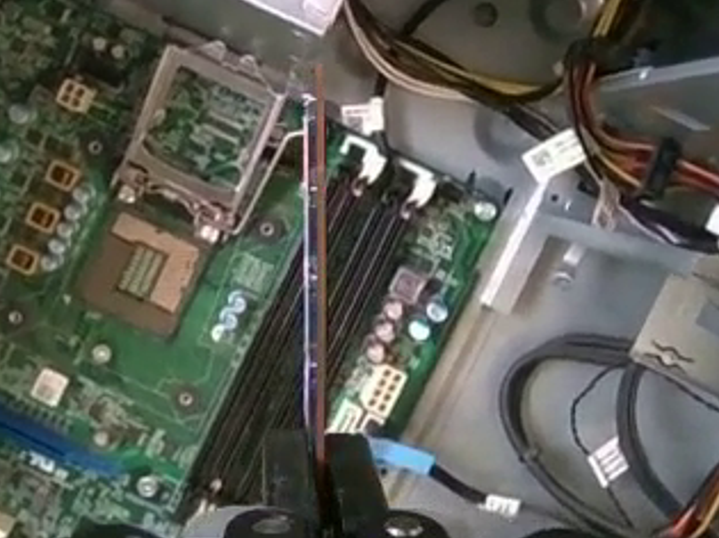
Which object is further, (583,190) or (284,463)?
(583,190)

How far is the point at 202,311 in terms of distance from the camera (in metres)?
0.35

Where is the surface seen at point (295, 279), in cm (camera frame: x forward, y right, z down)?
(35.0, -2.5, 0.4)

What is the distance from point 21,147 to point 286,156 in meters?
0.10

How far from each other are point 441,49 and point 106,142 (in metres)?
0.14

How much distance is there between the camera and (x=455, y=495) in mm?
387

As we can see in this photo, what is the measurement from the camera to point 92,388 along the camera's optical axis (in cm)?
35.5

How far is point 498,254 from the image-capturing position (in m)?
0.37

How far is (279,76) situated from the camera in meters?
0.32

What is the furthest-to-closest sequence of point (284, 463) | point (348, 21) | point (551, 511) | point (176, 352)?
point (551, 511)
point (176, 352)
point (348, 21)
point (284, 463)

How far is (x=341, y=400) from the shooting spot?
362 millimetres

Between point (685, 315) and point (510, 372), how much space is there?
3.01 inches

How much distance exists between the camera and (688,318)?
0.33 meters

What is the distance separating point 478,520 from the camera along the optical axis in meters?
0.39

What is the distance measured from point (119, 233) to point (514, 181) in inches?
6.24

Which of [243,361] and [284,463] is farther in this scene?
[243,361]

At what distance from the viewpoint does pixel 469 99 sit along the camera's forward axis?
14.22 inches

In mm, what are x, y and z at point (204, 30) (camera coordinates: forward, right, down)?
(324, -57, -88)

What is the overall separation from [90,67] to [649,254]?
21.3 cm

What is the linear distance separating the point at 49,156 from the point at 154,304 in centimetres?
7.1

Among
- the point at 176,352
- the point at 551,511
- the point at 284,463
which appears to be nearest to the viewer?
the point at 284,463

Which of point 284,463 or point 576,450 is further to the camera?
point 576,450

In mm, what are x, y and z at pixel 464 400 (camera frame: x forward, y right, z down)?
(385, 42, 53)
